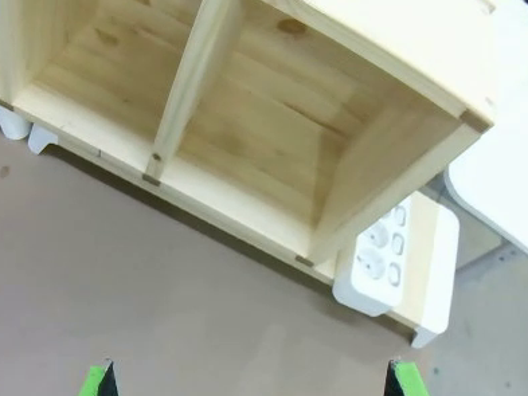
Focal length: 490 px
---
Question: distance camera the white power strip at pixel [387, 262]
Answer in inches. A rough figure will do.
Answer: 21 inches

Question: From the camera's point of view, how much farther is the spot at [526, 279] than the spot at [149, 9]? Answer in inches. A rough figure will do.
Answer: 62 inches

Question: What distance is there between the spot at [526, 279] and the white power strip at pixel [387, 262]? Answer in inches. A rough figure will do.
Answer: 78 inches

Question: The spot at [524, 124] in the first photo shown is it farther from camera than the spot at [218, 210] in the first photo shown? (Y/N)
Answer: Y

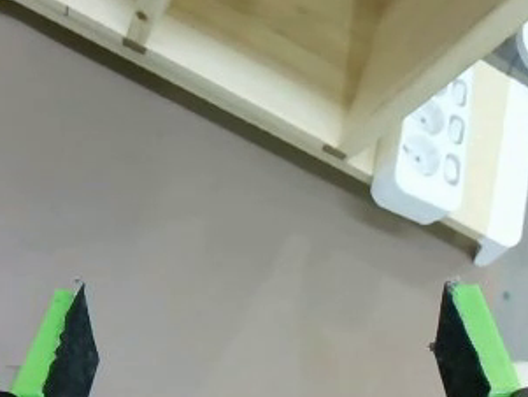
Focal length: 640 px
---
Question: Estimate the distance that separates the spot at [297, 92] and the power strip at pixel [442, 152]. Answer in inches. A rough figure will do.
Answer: 5 inches

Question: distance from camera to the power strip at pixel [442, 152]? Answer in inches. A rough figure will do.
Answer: 21 inches

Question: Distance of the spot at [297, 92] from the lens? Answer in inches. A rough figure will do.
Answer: 21 inches

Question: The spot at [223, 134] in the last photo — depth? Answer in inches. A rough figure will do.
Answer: 22 inches

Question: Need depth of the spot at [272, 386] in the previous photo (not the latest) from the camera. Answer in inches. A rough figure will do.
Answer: 20 inches

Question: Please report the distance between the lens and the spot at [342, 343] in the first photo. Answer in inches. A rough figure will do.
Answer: 22 inches

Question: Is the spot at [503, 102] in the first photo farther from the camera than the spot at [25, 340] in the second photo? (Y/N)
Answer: Y

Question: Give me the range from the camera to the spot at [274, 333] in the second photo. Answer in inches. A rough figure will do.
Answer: 21 inches

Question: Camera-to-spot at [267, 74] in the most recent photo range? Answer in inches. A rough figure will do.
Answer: 21 inches

